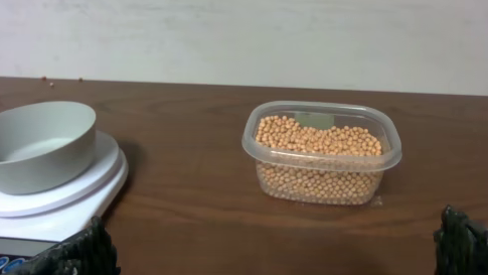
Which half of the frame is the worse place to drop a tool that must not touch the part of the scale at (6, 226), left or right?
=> left
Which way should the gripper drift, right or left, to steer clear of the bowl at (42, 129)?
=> right
